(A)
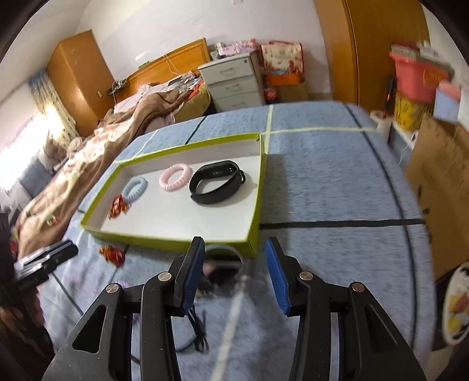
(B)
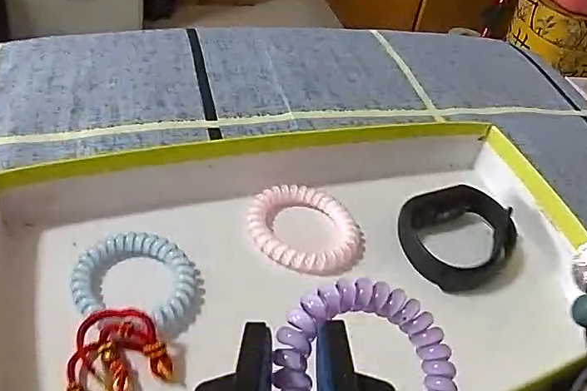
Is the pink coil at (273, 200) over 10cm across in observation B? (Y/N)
N.
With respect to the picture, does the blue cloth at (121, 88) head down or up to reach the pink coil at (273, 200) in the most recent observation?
down
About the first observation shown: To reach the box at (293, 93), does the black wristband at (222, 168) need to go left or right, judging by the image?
right
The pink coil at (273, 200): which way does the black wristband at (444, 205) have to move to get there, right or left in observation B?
left
